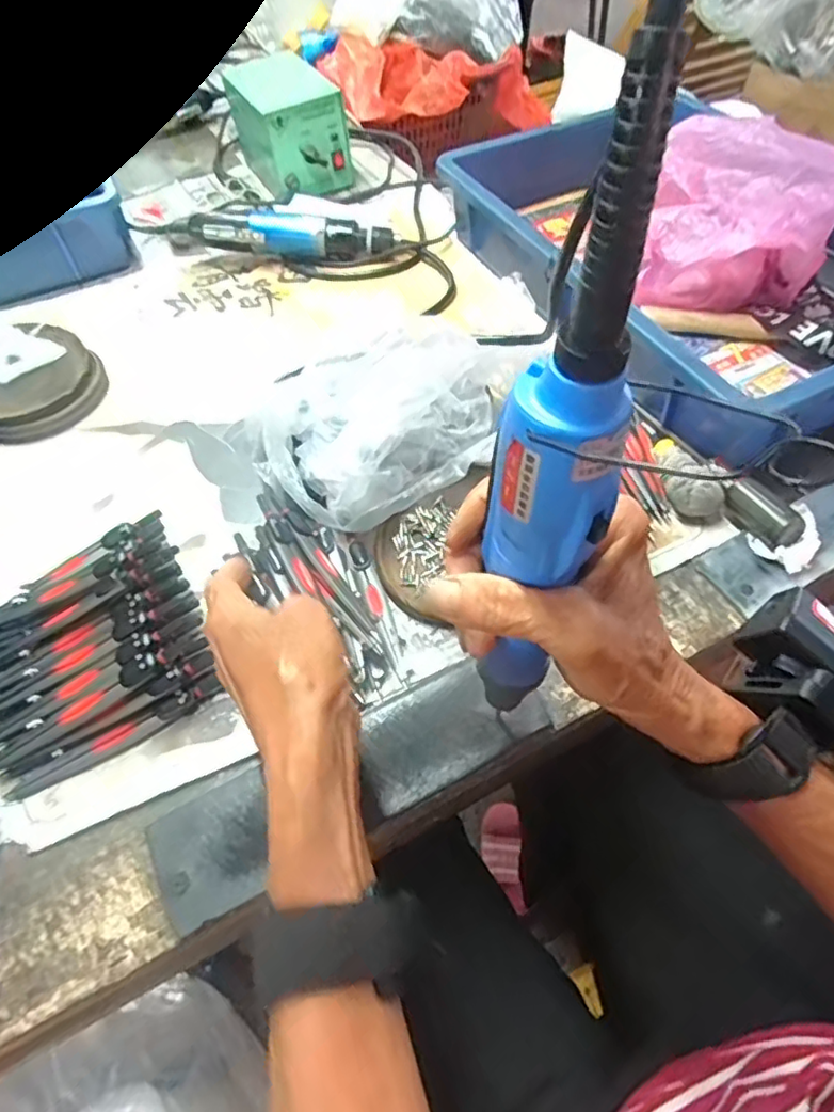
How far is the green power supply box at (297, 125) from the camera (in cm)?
75.1
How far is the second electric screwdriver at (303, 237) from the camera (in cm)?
66.3
